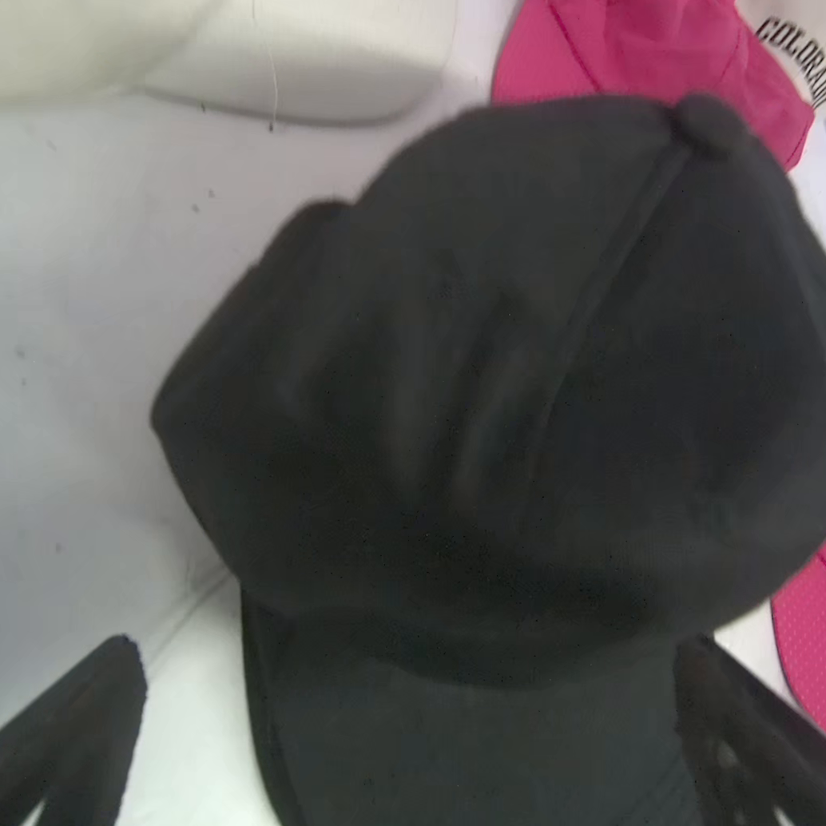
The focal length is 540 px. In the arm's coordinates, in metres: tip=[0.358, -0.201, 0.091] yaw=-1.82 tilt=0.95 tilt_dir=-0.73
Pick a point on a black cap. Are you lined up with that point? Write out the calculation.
Black cap: pixel (610, 278)
Spot straight below the gripper: (282, 630)
Gap right in the image ≈ 0.018 m
Gap up in the image ≈ 0.061 m
Image right, in the arm's axes = (cos(yaw), sin(yaw)) = (cos(-1.82), sin(-1.82)) = (-0.247, -0.969)
Image up, in the arm's axes = (-sin(yaw), cos(yaw)) = (0.969, -0.247)
Move = gap right · image right + gap up · image up = 0.018 · (-0.247, -0.969) + 0.061 · (0.969, -0.247) = (0.055, -0.033) m
Target = tip + move = (0.358, -0.201) + (0.055, -0.033) = (0.413, -0.234) m
Length of the move = √(0.055² + (-0.033)²) = 0.064 m
Lined up (within 0.02 m)? 0.064 ≥ 0.02, so no
